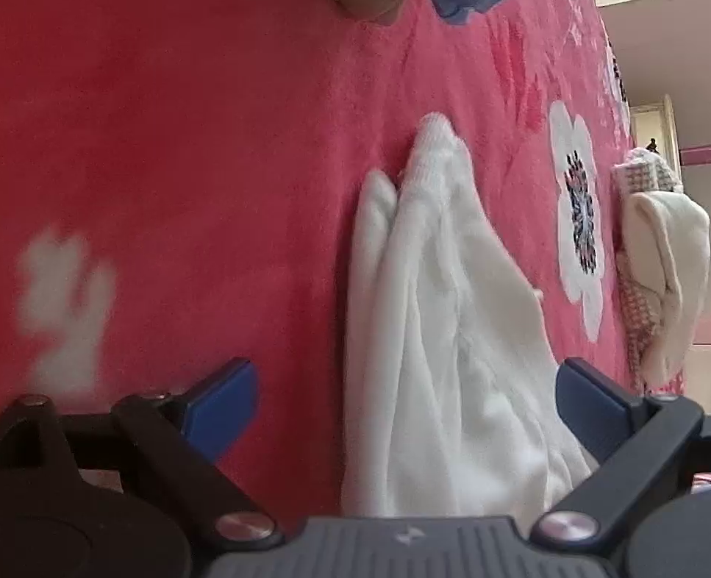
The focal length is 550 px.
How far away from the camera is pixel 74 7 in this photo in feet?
0.354

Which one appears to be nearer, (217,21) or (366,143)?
(217,21)

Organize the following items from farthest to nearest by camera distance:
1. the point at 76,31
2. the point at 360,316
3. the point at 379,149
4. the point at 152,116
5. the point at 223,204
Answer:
the point at 379,149 > the point at 360,316 > the point at 223,204 > the point at 152,116 > the point at 76,31

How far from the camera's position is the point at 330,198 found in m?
0.190

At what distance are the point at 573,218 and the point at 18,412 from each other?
0.494 meters

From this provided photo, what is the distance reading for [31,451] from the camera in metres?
0.085

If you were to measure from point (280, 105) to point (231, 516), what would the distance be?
13.6 cm

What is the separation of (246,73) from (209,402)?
3.97 inches

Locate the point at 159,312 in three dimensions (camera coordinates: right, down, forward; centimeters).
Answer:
(-5.0, 0.7, 13.3)

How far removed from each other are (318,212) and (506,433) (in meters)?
0.160

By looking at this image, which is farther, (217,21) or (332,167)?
(332,167)

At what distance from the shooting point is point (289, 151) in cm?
17.4

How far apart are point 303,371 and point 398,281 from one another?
0.045 m

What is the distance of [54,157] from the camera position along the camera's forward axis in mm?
108

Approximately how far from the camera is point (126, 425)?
87 millimetres

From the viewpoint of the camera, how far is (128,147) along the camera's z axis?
12.4 cm

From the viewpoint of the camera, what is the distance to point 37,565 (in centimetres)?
5.3

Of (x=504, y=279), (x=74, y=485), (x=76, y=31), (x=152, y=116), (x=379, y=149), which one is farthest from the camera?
(x=504, y=279)

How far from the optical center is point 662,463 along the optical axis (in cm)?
7.0

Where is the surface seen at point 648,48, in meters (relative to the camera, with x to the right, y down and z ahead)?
(1.027, -0.840, 1.594)

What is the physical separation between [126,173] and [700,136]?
2211mm

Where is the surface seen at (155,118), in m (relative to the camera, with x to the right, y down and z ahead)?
(-0.053, -0.043, 0.131)
